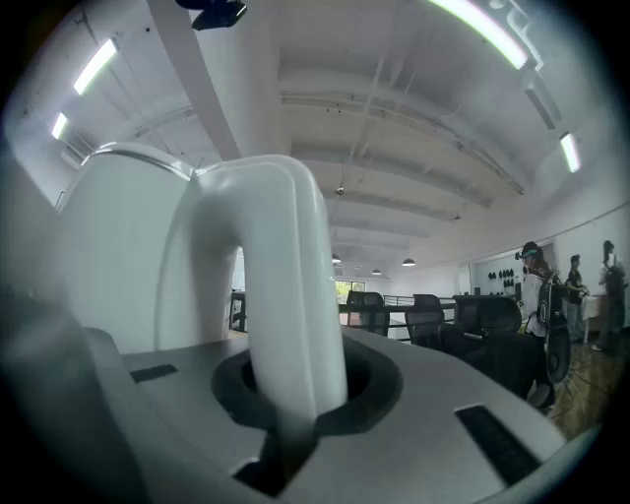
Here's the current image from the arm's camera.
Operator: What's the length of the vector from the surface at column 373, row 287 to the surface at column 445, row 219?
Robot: 4.10 m
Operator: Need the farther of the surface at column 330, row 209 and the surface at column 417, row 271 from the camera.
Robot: the surface at column 417, row 271
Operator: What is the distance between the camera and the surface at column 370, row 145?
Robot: 2.36 m
